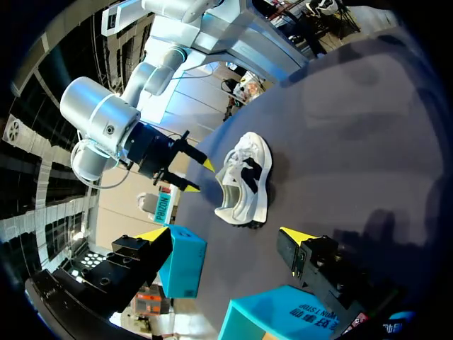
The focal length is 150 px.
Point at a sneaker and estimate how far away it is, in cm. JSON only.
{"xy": [244, 181], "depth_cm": 36.1}
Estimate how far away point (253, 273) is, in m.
0.326
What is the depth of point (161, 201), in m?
1.811
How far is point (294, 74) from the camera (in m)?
0.408
